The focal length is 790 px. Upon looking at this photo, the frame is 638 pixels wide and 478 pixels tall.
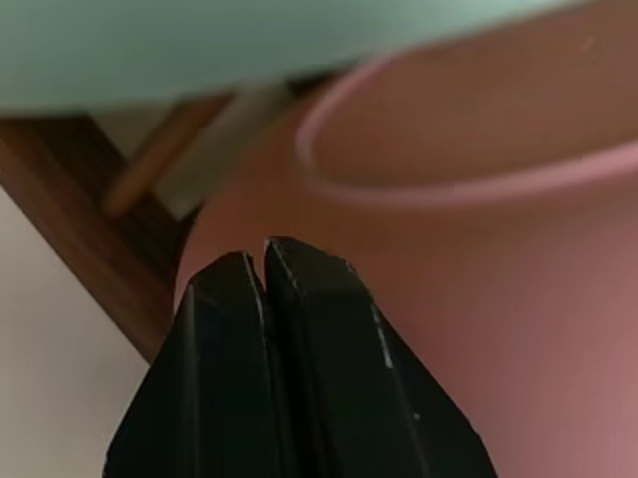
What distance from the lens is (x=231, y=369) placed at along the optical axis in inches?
2.67

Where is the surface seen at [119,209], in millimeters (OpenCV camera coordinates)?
(-51, -8, 198)

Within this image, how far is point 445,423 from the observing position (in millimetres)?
68

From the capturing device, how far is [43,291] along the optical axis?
7.90 inches

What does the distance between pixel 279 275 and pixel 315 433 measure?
0.069 feet

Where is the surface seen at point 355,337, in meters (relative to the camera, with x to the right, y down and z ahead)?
(0.003, 0.009, 0.071)

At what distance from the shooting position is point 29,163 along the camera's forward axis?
19.4 centimetres

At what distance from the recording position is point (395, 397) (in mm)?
66

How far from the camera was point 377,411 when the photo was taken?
0.213ft

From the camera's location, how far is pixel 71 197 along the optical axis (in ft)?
0.645

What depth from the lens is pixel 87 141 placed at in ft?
0.664

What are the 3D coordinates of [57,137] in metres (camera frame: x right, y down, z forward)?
(-0.068, -0.027, 0.198)

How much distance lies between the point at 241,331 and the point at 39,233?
0.491ft

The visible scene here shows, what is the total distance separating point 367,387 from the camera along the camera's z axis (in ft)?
0.219
